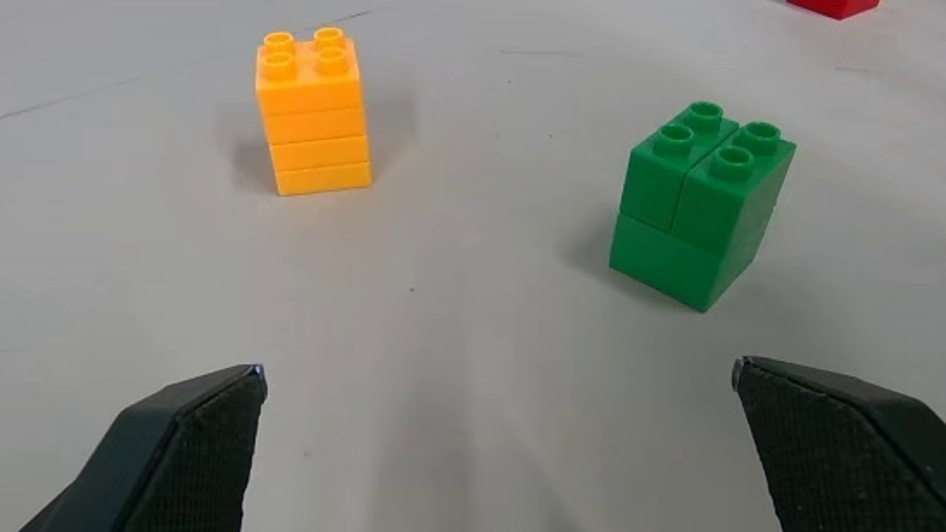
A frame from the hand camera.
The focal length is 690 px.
Prompt: If a printer prints this photo starting from its top edge, which of the green cube at (703, 204) or the yellow-orange cube at (315, 113) gets printed first?
Response: the yellow-orange cube

Prompt: For a narrow frame that holds only half the photo, left or right, which half should go in so the green cube at (703, 204) is included?
Response: right

Prompt: Splitting the image with a vertical line between the yellow-orange cube at (315, 113) and the green cube at (703, 204), is the green cube at (703, 204) in the right or left part?
Response: right

